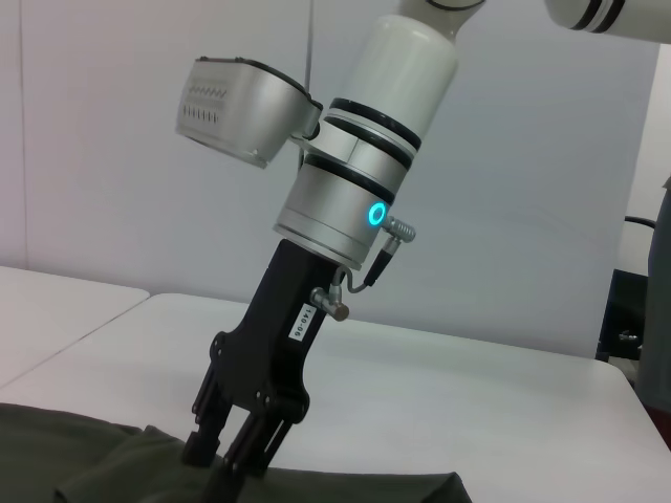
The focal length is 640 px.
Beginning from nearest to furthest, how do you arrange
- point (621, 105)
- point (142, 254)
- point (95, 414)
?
point (95, 414) < point (621, 105) < point (142, 254)

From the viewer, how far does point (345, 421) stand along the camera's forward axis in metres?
0.563

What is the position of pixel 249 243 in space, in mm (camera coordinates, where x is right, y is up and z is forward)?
(-103, 15, 827)

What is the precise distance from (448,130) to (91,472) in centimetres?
52.4

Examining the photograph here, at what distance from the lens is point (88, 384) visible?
1.933 ft

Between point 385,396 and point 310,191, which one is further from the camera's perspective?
point 385,396

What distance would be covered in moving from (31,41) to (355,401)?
601mm

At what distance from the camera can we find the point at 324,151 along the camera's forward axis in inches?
13.84

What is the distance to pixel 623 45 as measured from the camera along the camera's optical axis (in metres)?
0.702

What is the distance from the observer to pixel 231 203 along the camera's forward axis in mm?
818

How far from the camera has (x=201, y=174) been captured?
814mm

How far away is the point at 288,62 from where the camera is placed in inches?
29.95

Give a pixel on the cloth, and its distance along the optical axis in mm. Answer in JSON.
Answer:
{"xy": [94, 461], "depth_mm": 466}

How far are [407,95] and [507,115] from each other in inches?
16.80

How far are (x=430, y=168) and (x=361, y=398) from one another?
0.993ft

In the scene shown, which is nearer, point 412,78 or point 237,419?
point 412,78

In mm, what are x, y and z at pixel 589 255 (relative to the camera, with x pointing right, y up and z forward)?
(309, 0, 762)

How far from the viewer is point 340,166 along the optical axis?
35.1 cm
